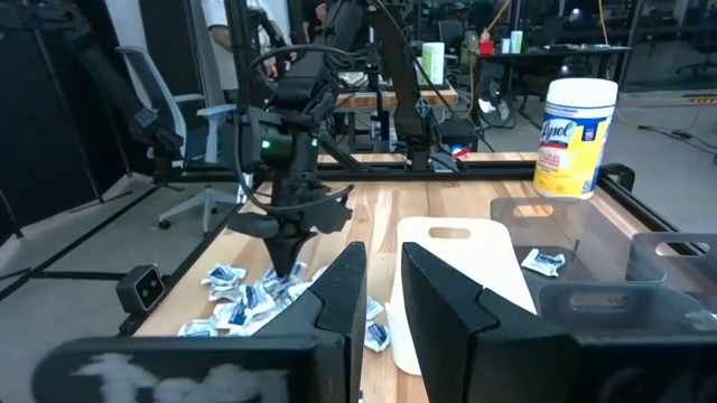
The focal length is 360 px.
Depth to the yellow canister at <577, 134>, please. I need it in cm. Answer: I'd estimate 62.1 centimetres.
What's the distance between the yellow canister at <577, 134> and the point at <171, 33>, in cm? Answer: My estimate is 355.9 centimetres.
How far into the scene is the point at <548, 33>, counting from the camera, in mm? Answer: Estimated at 3908 millimetres.
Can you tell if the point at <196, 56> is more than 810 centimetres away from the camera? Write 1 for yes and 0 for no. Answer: 0
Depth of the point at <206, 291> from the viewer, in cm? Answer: Roughly 49.4 centimetres from the viewpoint.
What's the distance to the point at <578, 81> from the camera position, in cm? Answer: It's roughly 63.3 centimetres from the lens.
